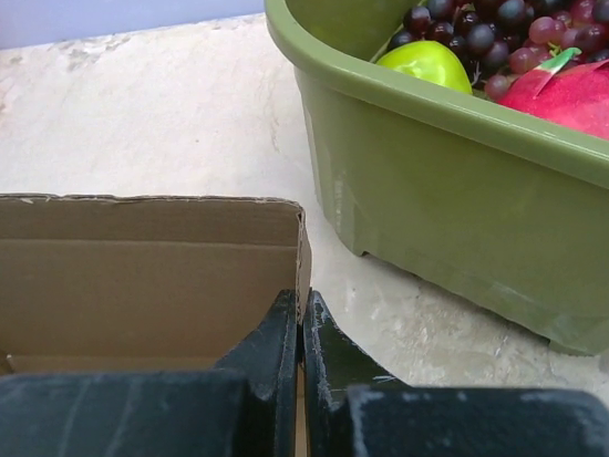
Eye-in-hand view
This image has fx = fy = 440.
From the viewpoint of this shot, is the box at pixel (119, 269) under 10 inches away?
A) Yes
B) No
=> A)
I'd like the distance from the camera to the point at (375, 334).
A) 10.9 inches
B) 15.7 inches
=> A)
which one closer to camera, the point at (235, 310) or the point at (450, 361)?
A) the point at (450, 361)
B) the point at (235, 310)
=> B)
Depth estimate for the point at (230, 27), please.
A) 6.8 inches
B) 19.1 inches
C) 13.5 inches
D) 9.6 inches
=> B)
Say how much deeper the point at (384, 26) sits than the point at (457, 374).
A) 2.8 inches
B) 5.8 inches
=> A)
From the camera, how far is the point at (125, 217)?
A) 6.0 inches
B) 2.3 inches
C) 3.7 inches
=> A)
